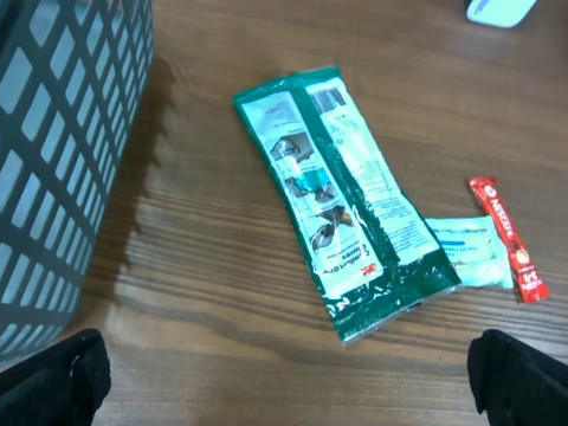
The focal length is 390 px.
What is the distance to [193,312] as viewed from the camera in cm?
36.0

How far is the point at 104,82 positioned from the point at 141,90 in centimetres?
11.4

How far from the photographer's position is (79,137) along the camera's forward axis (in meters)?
0.262

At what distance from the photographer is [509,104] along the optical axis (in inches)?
20.30

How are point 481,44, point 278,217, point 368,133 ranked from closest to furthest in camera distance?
point 278,217
point 368,133
point 481,44

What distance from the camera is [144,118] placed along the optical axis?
42.3cm

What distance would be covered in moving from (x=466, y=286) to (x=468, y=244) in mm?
48

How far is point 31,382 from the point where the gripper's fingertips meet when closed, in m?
0.054

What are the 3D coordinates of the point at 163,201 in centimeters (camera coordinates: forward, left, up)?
(39.3, 12.1, 1.1)

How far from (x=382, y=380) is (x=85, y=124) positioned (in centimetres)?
33.4

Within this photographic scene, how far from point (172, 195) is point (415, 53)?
0.379m

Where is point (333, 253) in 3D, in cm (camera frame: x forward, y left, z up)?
(38.2, -4.9, -4.1)

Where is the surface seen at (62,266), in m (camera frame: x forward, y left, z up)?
(0.280, 0.160, -0.039)

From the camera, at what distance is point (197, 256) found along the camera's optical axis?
37.9 cm

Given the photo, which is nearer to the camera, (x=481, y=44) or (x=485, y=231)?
(x=485, y=231)

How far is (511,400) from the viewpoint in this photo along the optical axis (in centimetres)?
8.1

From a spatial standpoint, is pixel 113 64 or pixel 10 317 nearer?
pixel 10 317

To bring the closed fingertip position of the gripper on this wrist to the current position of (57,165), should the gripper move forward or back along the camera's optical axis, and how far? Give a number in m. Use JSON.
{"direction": "forward", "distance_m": 0.141}

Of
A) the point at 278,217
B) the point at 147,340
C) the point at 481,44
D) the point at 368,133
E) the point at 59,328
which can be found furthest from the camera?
the point at 481,44

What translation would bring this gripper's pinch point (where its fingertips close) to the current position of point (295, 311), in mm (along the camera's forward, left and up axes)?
(279, -9, -62)

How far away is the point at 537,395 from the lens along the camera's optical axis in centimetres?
7.2

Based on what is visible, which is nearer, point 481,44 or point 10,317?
point 10,317

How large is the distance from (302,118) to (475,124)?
0.774ft

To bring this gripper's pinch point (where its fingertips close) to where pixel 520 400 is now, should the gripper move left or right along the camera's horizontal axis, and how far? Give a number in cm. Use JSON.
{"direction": "right", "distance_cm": 4.7}

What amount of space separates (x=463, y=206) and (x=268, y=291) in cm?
25.2

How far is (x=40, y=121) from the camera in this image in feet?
0.673

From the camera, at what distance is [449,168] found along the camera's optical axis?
1.514 feet
